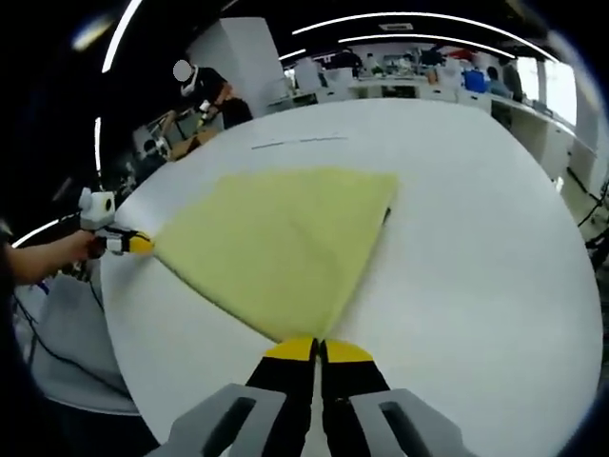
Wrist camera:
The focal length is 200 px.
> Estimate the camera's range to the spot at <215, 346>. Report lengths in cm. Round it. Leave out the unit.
13
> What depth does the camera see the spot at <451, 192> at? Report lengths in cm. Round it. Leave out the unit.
19
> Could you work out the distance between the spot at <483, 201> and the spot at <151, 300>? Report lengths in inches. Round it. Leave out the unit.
16
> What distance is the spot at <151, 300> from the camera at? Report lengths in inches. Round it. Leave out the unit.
7
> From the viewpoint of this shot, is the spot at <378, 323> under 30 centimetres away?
Yes.
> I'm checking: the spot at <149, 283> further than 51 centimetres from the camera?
No.
